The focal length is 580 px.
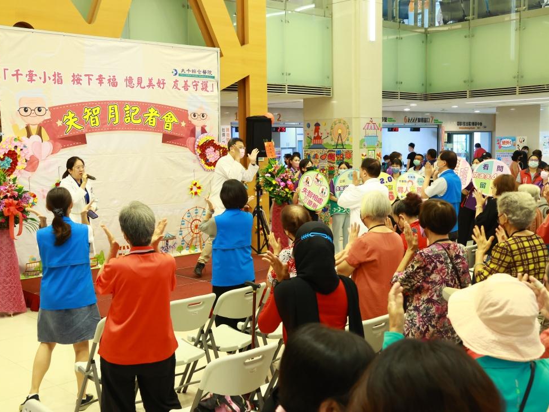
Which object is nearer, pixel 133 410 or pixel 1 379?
pixel 133 410

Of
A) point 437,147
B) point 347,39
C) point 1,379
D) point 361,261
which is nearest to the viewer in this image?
point 361,261

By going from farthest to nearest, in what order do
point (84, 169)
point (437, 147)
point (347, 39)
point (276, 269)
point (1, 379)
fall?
point (437, 147) → point (347, 39) → point (84, 169) → point (1, 379) → point (276, 269)

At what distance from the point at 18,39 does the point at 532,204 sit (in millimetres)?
5747

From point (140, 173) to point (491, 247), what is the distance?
4580mm

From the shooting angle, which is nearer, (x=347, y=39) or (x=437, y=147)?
(x=347, y=39)

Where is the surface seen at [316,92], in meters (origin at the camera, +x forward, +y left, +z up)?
(11.67, -0.84, 2.28)

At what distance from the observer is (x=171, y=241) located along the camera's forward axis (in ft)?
27.2

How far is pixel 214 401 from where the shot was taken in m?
2.50

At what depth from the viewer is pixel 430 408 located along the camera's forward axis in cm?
102

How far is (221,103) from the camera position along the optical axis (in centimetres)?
1418

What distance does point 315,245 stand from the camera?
258 centimetres

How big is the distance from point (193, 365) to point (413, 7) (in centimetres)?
1166

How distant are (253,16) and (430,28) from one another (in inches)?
262

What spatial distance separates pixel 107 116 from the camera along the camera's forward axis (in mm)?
7485

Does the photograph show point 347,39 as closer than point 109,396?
No

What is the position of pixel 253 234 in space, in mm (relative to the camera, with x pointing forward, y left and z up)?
(8943, 326, -447)

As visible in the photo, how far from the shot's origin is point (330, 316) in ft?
8.61

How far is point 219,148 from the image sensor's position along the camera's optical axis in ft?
27.9

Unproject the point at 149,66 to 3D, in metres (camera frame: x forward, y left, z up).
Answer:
(7.82, 1.69, 1.88)

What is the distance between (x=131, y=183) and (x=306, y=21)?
216 inches

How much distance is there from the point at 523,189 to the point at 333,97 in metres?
6.63

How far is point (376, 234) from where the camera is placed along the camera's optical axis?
3.47m
